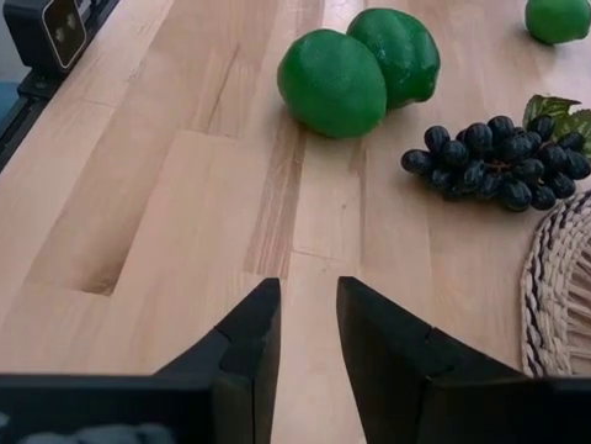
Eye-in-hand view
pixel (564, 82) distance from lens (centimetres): 43
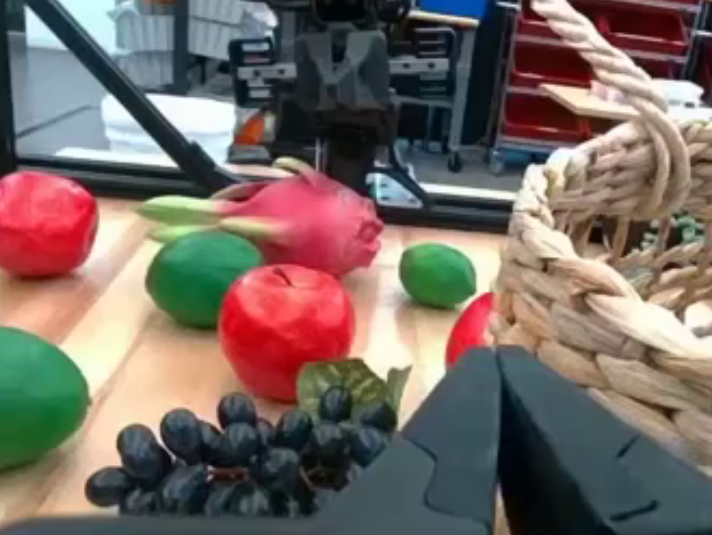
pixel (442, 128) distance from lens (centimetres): 449
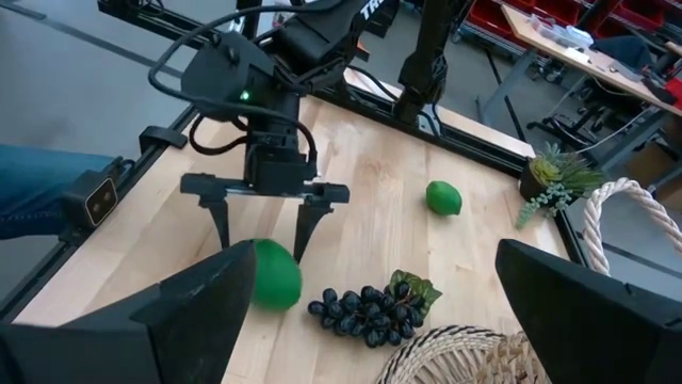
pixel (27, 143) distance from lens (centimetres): 128
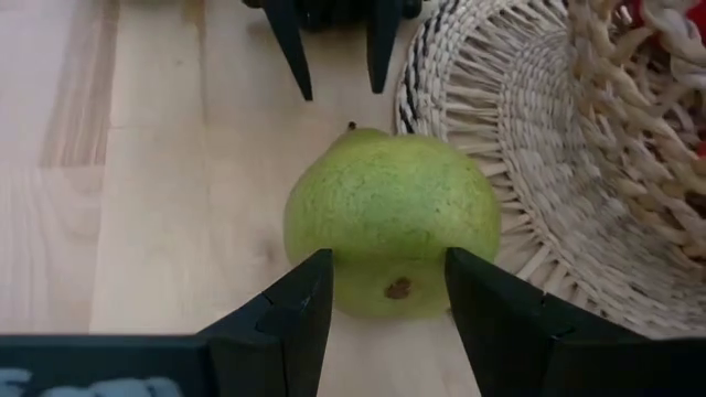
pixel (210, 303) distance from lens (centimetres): 15
